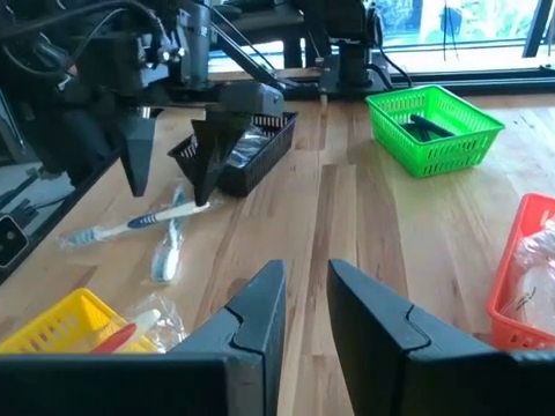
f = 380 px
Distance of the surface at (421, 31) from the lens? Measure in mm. 3109 millimeters.
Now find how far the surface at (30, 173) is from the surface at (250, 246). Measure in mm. 2311 millimeters.
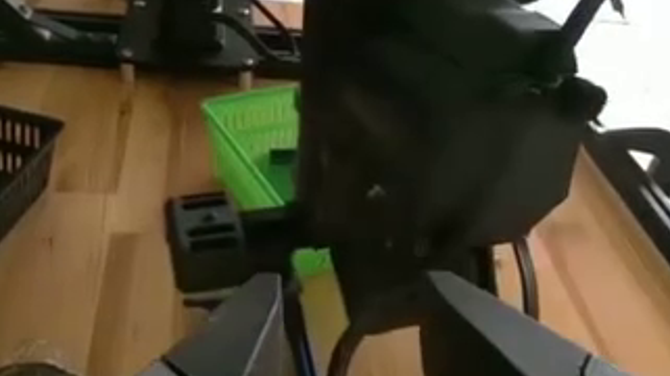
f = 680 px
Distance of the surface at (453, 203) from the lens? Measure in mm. 217 millimeters.
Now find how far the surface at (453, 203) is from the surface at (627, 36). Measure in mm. 3307 millimeters.
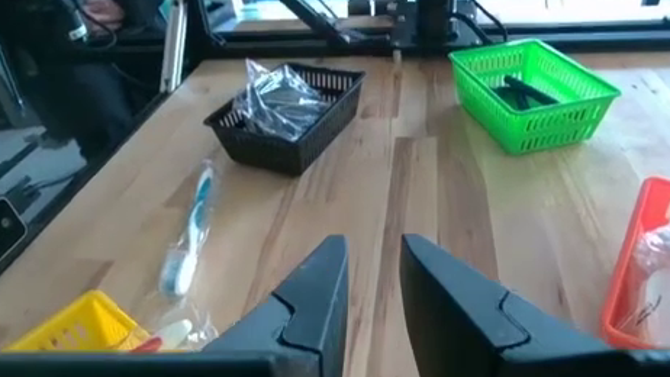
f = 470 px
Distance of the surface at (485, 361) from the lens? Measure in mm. 62 millimeters.
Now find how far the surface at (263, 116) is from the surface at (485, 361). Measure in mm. 403 millimeters.
